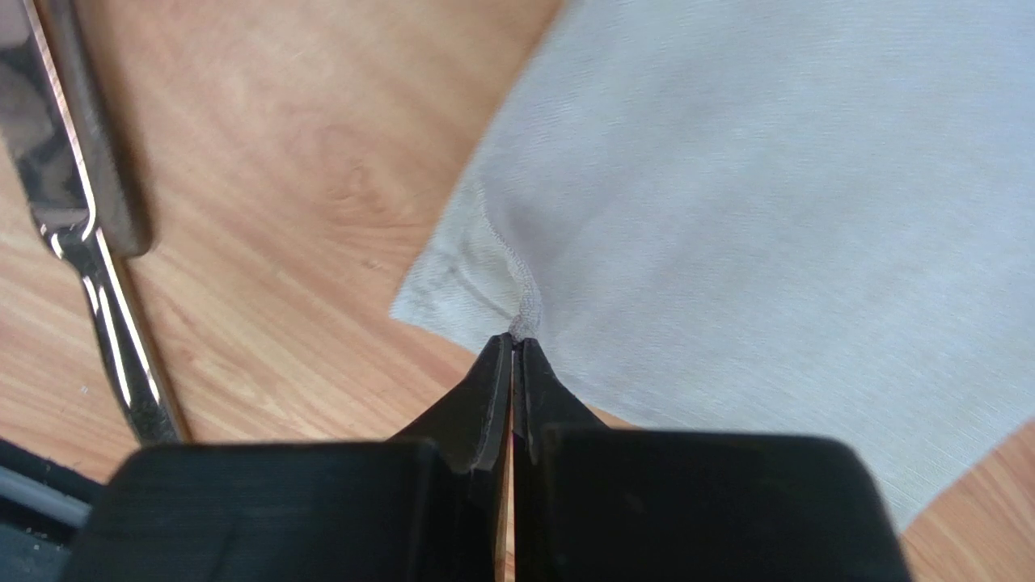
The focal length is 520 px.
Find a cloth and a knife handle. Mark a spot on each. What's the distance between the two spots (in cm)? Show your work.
Cloth: pixel (738, 219), depth: about 17.8 cm
Knife handle: pixel (134, 378), depth: about 18.1 cm
Difference in the image plane: about 21.7 cm
Depth difference = 18.1 - 17.8 = 0.3 cm
Distance = sqrt(difference in the image plane^2 + depth difference^2) = sqrt(21.7^2 + 0.3^2) = 21.7 cm
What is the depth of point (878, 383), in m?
0.211
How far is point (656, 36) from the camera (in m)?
0.154
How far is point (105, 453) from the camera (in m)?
0.200
